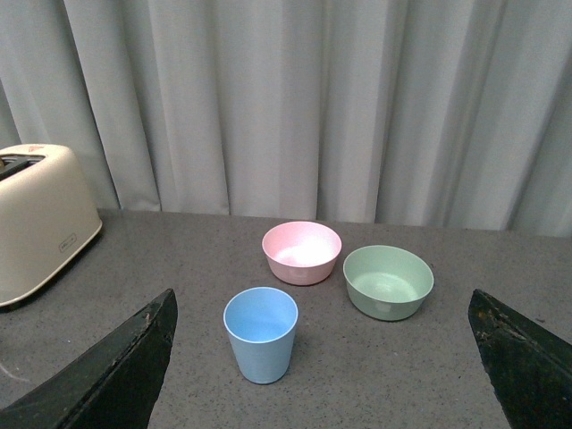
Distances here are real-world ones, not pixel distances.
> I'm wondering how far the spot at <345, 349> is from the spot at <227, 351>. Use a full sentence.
The distance of the spot at <227, 351> from the spot at <345, 349> is about 142 mm.
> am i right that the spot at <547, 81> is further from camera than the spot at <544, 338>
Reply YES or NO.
YES.
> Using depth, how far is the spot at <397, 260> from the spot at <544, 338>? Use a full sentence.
The direct distance between the spot at <397, 260> and the spot at <544, 338> works out to 463 mm.
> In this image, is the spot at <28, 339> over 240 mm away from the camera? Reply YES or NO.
YES.
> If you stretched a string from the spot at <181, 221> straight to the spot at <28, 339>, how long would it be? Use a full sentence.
The distance of the spot at <181, 221> from the spot at <28, 339> is about 313 mm.
